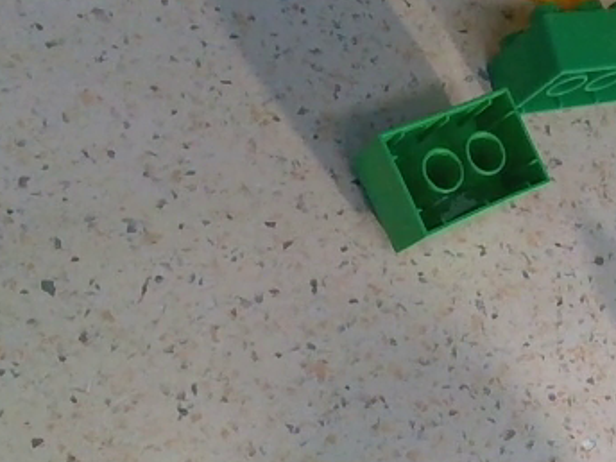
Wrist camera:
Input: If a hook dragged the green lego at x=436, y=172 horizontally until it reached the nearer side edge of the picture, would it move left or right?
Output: right
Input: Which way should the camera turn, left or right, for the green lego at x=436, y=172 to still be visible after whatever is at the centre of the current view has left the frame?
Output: right
